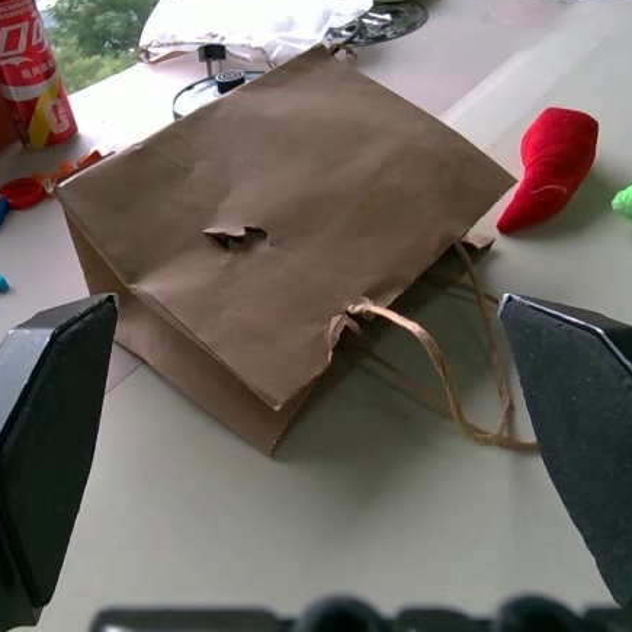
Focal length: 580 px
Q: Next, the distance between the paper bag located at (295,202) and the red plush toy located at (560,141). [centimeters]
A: Somewhere around 19.9 centimeters.
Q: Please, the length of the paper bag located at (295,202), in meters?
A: I make the paper bag located at (295,202) about 0.206 meters.
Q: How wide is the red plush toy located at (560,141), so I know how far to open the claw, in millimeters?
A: Just about 35 millimeters.
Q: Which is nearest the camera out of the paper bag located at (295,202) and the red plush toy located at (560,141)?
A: That's the paper bag.
